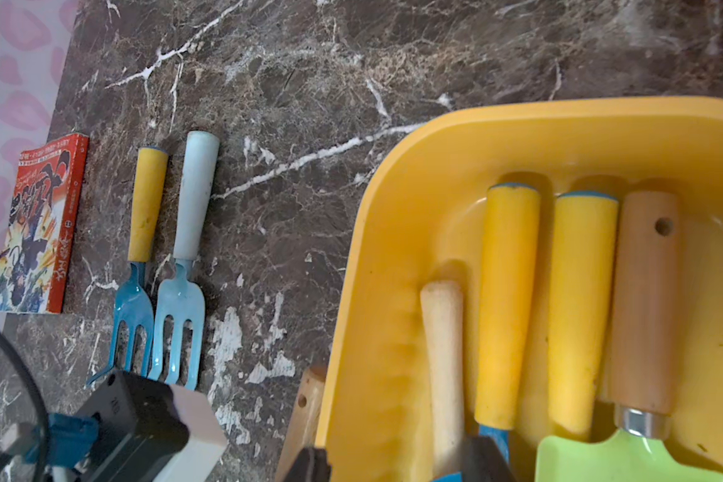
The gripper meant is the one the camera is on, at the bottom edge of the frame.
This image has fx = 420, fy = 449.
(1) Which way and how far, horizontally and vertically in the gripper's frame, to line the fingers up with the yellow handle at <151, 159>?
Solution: left 8.9 in; down 1.3 in
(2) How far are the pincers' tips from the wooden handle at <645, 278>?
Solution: roughly 4.9 in
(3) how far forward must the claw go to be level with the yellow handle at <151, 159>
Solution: roughly 12.5 in
